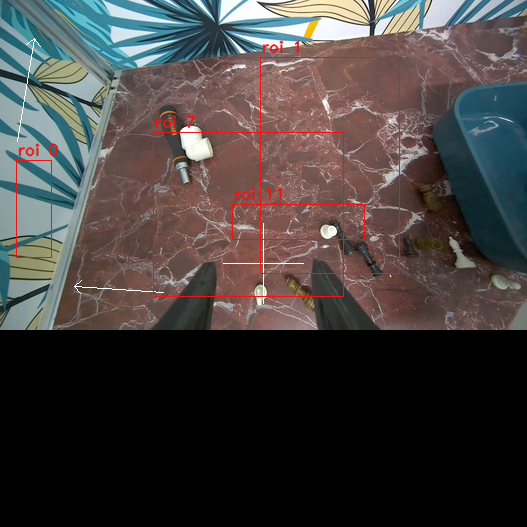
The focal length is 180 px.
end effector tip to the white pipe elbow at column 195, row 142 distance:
10.7 in
